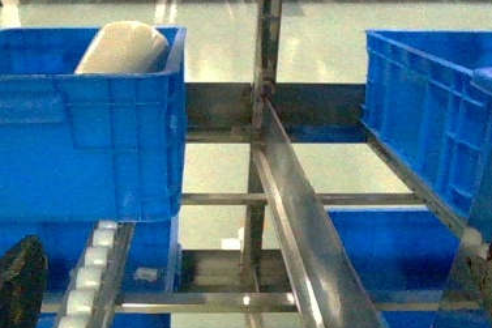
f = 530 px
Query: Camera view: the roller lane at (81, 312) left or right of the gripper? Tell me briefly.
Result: Confirmed: left.
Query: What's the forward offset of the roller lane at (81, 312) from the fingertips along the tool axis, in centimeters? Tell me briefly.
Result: Estimated 23.3 centimetres.
